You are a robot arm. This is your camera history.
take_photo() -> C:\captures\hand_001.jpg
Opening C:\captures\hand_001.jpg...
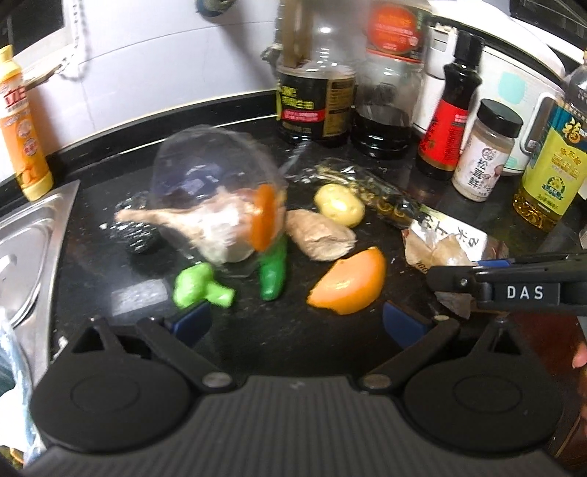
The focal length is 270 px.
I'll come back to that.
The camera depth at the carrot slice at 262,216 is 17.2 centimetres.
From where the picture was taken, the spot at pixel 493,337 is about 6.8 centimetres away.
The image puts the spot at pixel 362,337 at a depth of 17.7 centimetres.
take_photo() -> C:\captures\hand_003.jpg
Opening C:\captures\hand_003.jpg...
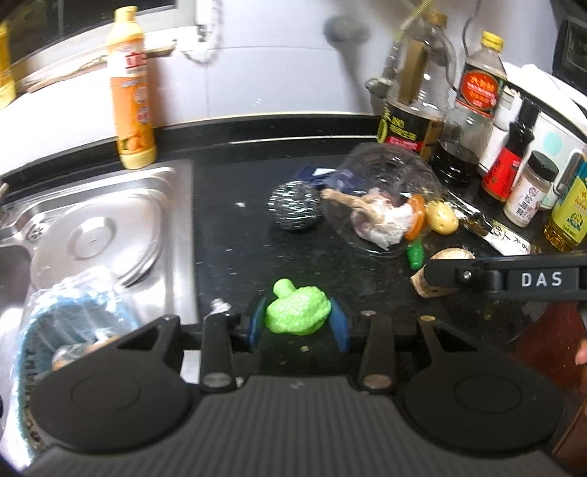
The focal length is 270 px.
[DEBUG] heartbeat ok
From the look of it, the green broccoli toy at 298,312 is 13.8 centimetres from the camera.
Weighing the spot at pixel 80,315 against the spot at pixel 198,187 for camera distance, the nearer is the spot at pixel 80,315.
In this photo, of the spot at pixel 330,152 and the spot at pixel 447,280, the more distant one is the spot at pixel 330,152.
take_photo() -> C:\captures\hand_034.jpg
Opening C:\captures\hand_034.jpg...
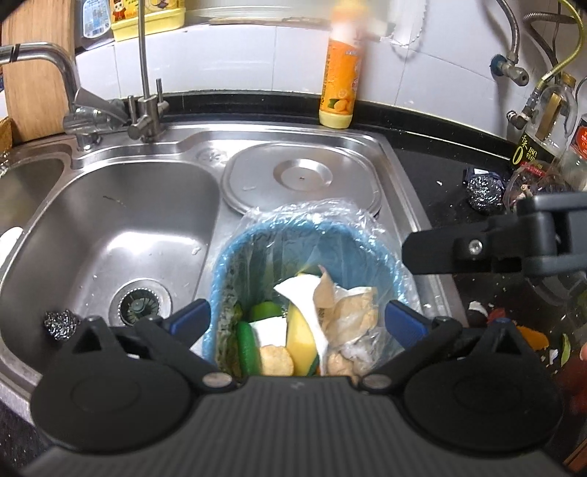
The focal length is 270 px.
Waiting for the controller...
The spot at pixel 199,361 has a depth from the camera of 6.7 centimetres.
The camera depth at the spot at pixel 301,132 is 40.5 centimetres.
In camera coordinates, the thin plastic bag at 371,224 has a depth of 26.9 centimetres.
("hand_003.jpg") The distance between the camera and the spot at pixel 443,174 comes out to 39.8 centimetres.
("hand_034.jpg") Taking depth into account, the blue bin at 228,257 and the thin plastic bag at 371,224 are 14.4 centimetres apart.
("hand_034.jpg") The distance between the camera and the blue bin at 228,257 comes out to 24.2 centimetres.
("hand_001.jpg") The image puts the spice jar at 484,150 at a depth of 24.1 centimetres.
